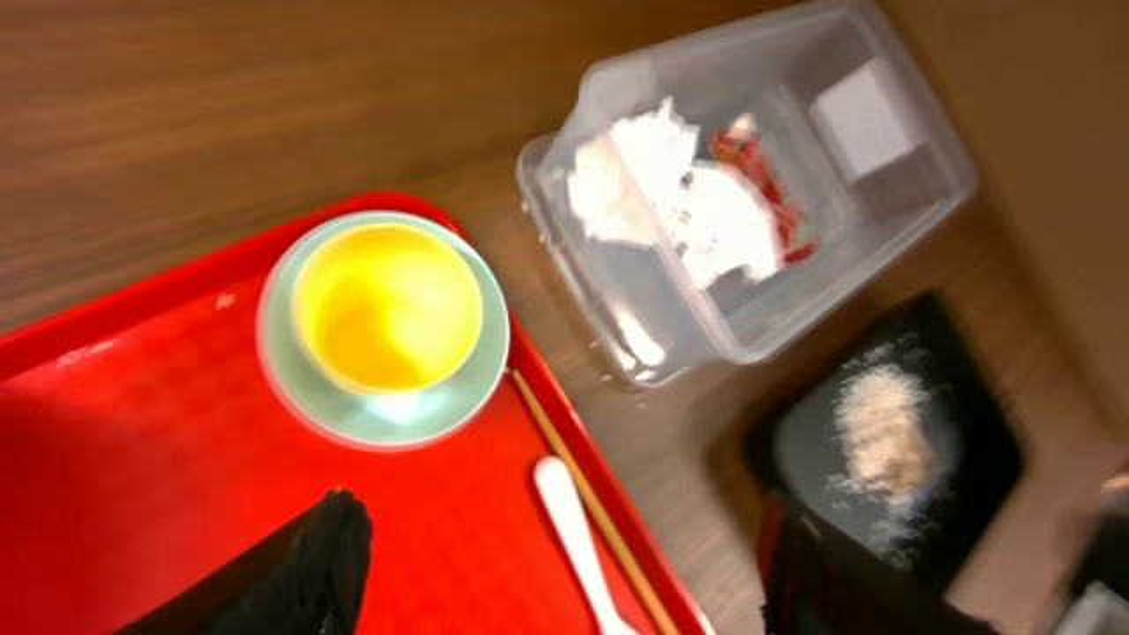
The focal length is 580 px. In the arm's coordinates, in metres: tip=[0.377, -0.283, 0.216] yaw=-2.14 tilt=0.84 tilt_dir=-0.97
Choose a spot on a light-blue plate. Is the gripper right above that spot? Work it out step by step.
Light-blue plate: at (385, 422)
Going straight down, the gripper lands at: (386, 501)
Gap right in the image ≈ -0.009 m
Gap up in the image ≈ 0.036 m
Image right, in the arm's axes = (cos(yaw), sin(yaw)) = (cos(-2.14), sin(-2.14)) = (-0.539, -0.842)
Image up, in the arm's axes = (-sin(yaw), cos(yaw)) = (0.842, -0.539)
Move = gap right · image right + gap up · image up = -0.009 · (-0.539, -0.842) + 0.036 · (0.842, -0.539) = (0.035, -0.012) m
New position = tip + move = (0.377, -0.283) + (0.035, -0.012) = (0.412, -0.295) m
Distance to move = √(0.035² + (-0.012)²) = 0.037 m
Lined up (within 0.02 m)? 0.037 ≥ 0.02, so no
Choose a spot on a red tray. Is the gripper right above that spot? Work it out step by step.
Red tray: at (163, 464)
Going straight down, the gripper lands at: (386, 501)
Gap right in the image ≈ -0.102 m
Gap up in the image ≈ 0.015 m
Image right, in the arm's axes = (cos(yaw), sin(yaw)) = (cos(-2.14), sin(-2.14)) = (-0.539, -0.842)
Image up, in the arm's axes = (-sin(yaw), cos(yaw)) = (0.842, -0.539)
Move = gap right · image right + gap up · image up = -0.102 · (-0.539, -0.842) + 0.015 · (0.842, -0.539) = (0.068, 0.078) m
New position = tip + move = (0.377, -0.283) + (0.068, 0.078) = (0.445, -0.205) m
Distance to move = √(0.068² + 0.078²) = 0.103 m
Lined up (within 0.02 m)? 0.103 ≥ 0.02, so no
